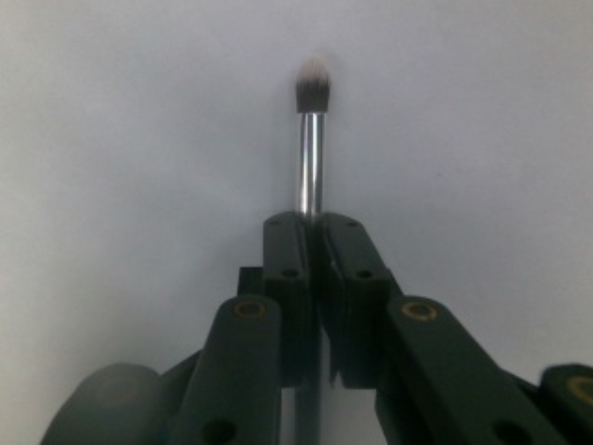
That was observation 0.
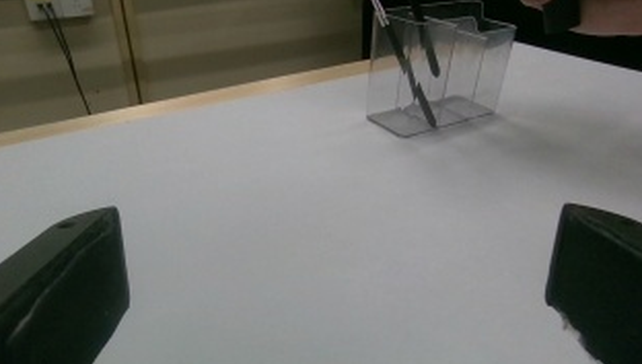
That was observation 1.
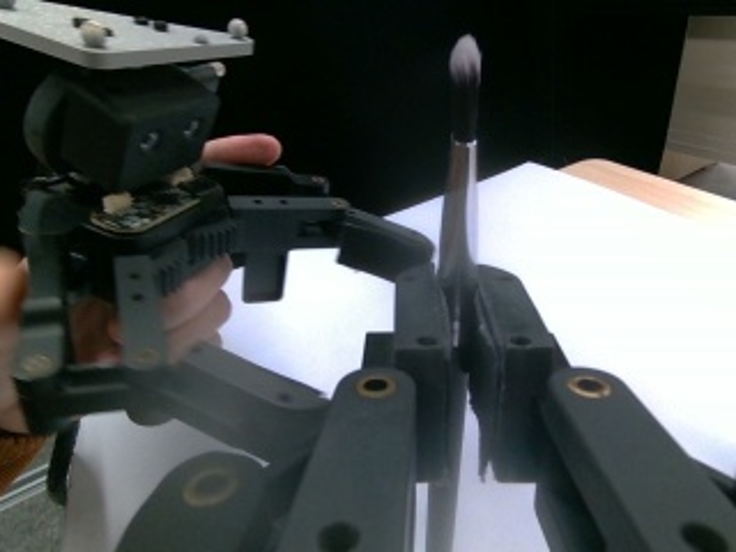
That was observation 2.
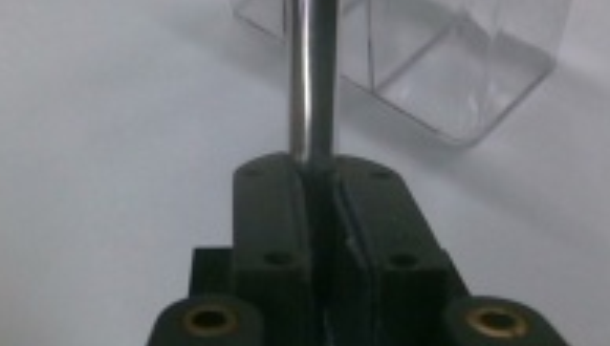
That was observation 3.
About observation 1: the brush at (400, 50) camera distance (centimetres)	38.2
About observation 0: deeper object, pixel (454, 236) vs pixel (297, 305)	pixel (454, 236)
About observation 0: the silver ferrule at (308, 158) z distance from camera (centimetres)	9.9
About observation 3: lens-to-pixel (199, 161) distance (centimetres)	25.0
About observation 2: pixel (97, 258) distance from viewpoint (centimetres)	16.1
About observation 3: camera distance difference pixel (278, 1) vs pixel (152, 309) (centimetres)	4.9
